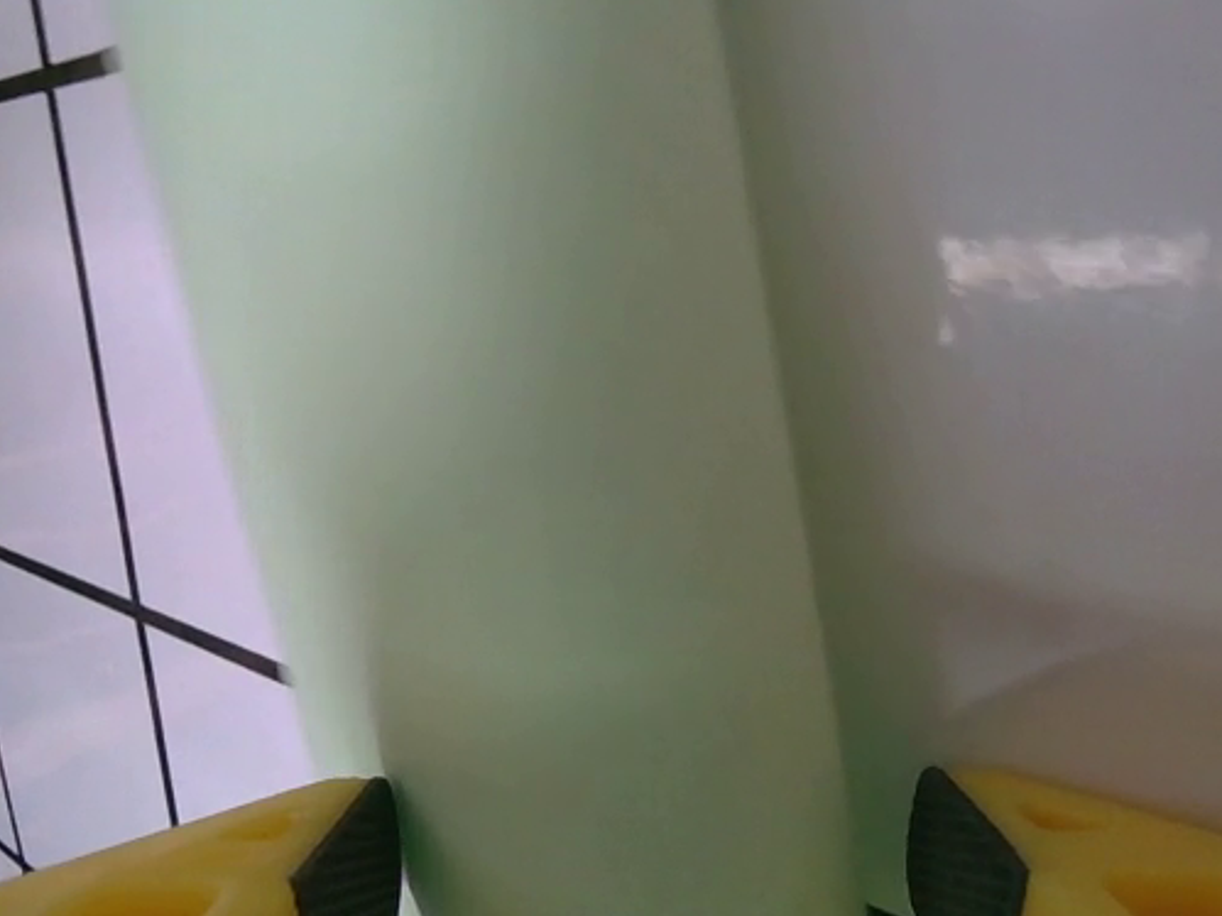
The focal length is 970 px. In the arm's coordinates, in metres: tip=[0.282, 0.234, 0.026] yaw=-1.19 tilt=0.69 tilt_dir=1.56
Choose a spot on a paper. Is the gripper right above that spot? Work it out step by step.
Paper: at (562, 481)
Going straight down, the gripper lands at: (654, 823)
Gap right in the image ≈ -0.006 m
Gap up in the image ≈ 0.034 m
Image right, in the arm's axes = (cos(yaw), sin(yaw)) = (cos(-1.19), sin(-1.19)) = (0.372, -0.928)
Image up, in the arm's axes = (-sin(yaw), cos(yaw)) = (0.928, 0.372)
Move = gap right × image right + gap up × image up = -0.006 × (0.372, -0.928) + 0.034 × (0.928, 0.372) = (0.029, 0.018) m
Target = tip + move = (0.282, 0.234) + (0.029, 0.018) = (0.311, 0.252) m
Distance to move = √(0.029² + 0.018²) = 0.034 m
Lined up (within 0.02 m)? 0.034 ≥ 0.02, so no
